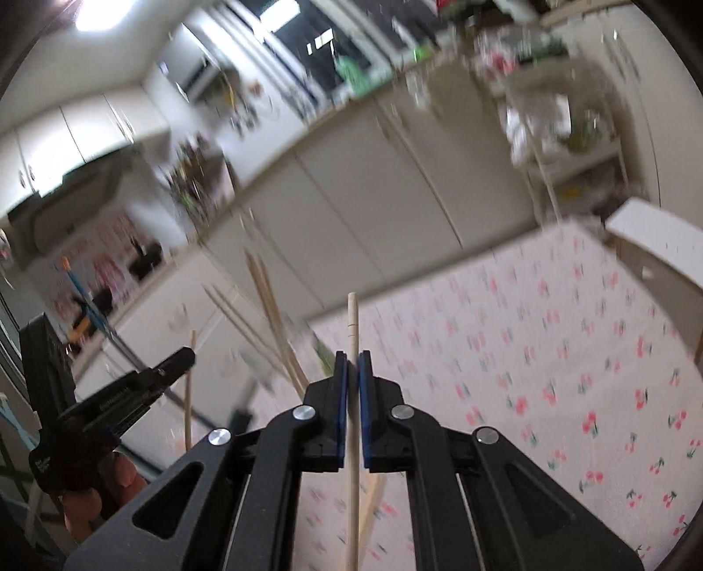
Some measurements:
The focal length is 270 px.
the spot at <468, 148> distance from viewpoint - 30 in.
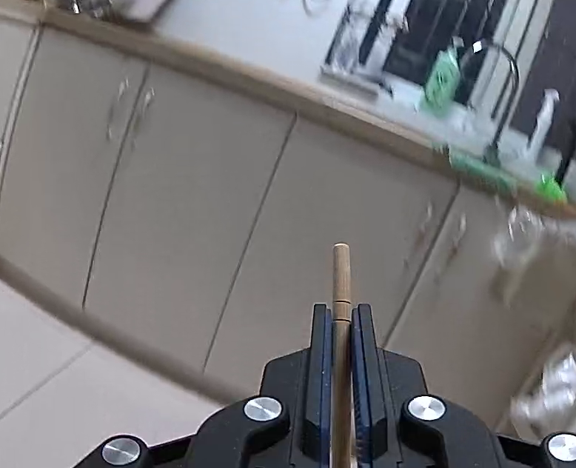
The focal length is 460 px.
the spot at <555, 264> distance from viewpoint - 30 in.
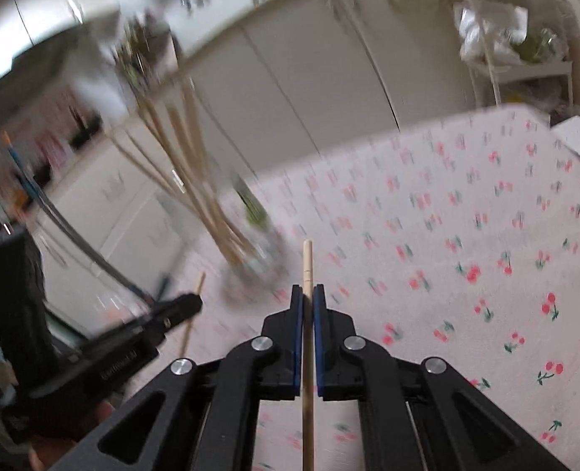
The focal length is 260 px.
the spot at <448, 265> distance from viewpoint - 6 in.
